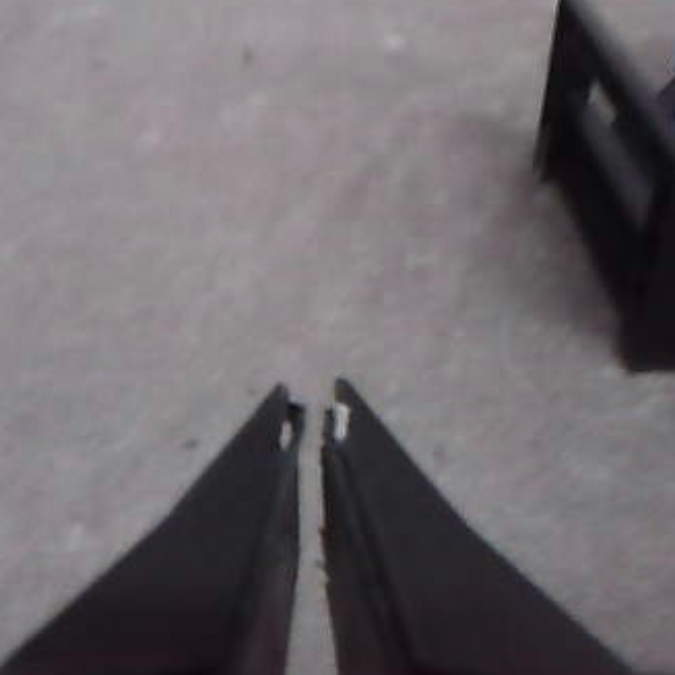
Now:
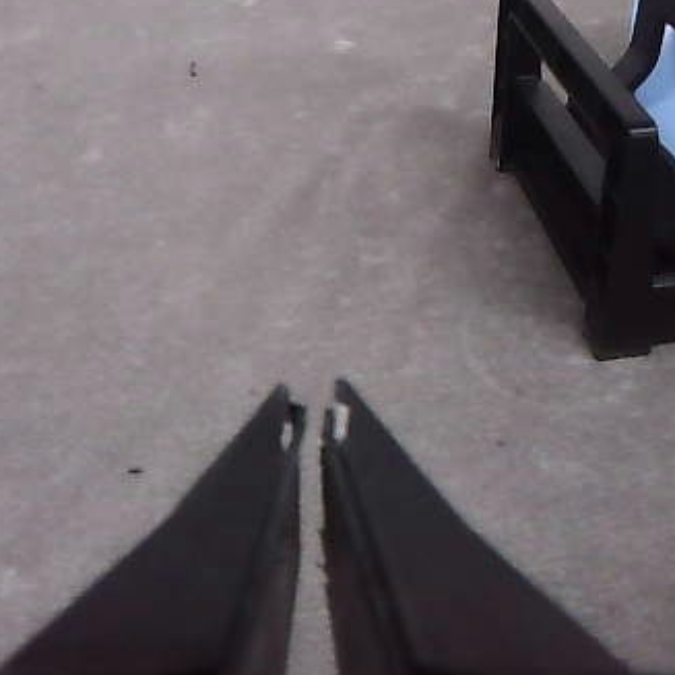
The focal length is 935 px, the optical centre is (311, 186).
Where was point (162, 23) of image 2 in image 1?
[219, 8]
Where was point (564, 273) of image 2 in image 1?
[602, 286]
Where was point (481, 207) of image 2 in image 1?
[525, 215]
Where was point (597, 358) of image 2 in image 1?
[630, 370]
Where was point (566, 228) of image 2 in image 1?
[607, 244]
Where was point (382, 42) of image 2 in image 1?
[434, 42]
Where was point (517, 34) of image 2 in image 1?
[569, 54]
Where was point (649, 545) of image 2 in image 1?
[669, 552]
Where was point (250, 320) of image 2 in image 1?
[301, 310]
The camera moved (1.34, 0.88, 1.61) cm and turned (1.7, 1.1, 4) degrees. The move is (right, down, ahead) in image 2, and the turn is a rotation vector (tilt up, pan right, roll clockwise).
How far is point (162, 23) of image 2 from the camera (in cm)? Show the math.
In image 1: (219, 8)
Lens distortion: small
Without the rotation = (219, 8) rotated by (-1.7, -1.1, -4) degrees = (190, 44)
Disparity in x = 190 - 162 = 28 px
Pixels from centre = 190 - 311 = -121 px
Depth = (focal length * move right - pixels from centre * move ahead) / disparity = (935 * 1.34 - (-121) * 1.61) / 28 = (1252.9 - (-194.81)) / 28 = 1447.71 / 28 = 51.7 cm
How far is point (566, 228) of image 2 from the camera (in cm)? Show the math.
In image 1: (607, 244)
Lens distortion: small
Without the rotation = (607, 244) rotated by (-1.7, -1.1, -4) degrees = (592, 251)
Disparity in x = 592 - 566 = 26 px
Pixels from centre = 592 - 311 = 281 px
Depth = (focal length * move right - pixels from centre * move ahead) / disparity = (935 * 1.34 - 281 * 1.61) / 26 = (1252.9 - 452.41) / 26 = 800.49 / 26 = 30.8 cm
